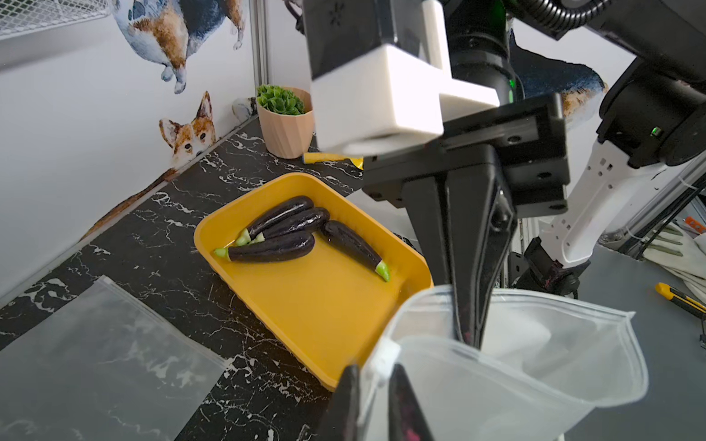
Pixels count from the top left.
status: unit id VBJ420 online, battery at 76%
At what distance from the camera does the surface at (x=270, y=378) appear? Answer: 43.5 centimeters.
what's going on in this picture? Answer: a robot gripper reaches into an open, frosted plastic bag next to a tray of eggplants on a black marbled surface.
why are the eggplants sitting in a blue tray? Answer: the tray they're in is actually yellow, not blue.
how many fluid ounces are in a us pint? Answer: there are 16 us fluid ounces in a us pint.
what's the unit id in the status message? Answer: VBJ420
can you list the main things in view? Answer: eggplants, a tray, plastic bags, a potted plant, robot arms
